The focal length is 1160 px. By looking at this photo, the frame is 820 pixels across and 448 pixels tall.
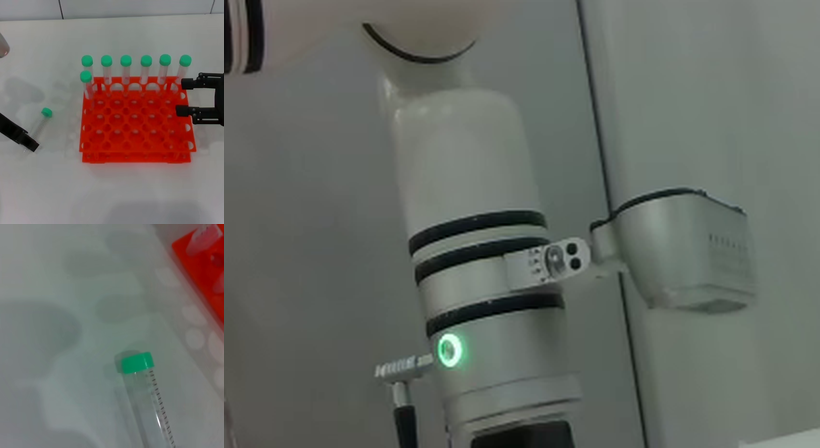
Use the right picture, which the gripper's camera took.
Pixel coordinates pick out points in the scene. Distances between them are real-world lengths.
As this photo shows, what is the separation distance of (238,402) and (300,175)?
47.6 cm

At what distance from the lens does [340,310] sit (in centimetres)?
237.4

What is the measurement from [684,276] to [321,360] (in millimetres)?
1976

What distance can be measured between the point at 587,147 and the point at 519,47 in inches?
9.32

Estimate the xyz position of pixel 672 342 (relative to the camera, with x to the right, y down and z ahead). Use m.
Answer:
(0.271, 0.215, 2.096)

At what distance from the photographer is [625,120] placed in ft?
7.11

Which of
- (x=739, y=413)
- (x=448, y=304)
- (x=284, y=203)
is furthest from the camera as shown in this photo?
(x=284, y=203)

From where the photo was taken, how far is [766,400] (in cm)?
169.3

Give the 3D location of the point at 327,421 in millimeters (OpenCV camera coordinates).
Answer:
(-392, 402, 2410)

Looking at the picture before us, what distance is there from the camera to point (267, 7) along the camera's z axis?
47.9 centimetres

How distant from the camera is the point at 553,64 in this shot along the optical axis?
2376 millimetres

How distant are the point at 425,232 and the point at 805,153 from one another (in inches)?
40.36

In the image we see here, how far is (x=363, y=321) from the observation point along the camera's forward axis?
237.6 cm

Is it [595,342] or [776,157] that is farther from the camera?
[595,342]

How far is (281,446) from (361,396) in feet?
0.63

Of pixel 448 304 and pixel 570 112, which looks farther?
pixel 570 112

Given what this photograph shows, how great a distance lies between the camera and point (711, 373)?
1919mm

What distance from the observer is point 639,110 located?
2.08m

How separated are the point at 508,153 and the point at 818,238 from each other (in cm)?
99.5

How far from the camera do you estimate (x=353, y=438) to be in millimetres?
2416

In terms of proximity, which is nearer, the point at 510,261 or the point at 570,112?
the point at 510,261

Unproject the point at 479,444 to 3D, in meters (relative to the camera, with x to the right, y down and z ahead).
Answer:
(-0.017, 0.088, 0.467)

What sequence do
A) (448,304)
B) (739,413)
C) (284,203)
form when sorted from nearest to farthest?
(448,304) < (739,413) < (284,203)
